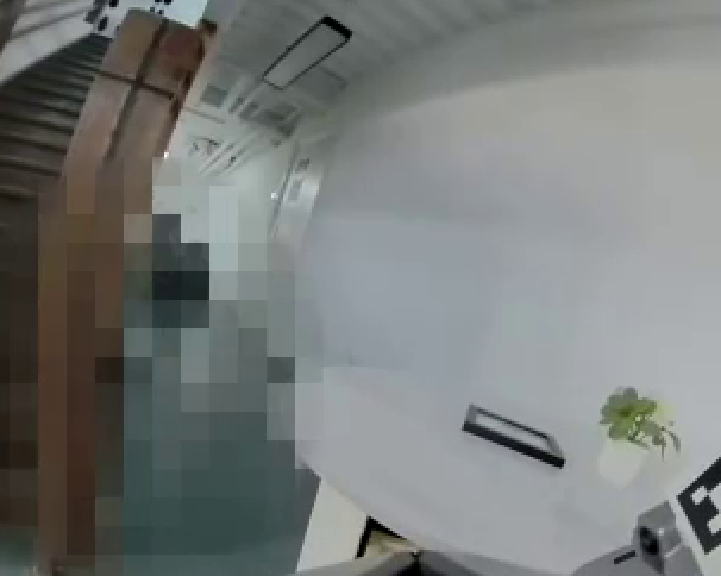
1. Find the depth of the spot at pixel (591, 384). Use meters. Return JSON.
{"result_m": 0.95}
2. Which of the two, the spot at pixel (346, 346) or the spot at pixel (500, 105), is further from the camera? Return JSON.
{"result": "spot at pixel (346, 346)"}
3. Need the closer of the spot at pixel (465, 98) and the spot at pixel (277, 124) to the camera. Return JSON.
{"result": "spot at pixel (465, 98)"}
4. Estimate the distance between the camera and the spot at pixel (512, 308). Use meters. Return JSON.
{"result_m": 1.28}
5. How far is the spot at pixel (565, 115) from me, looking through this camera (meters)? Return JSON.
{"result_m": 1.32}
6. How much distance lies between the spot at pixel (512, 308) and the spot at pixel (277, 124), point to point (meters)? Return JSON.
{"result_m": 3.87}
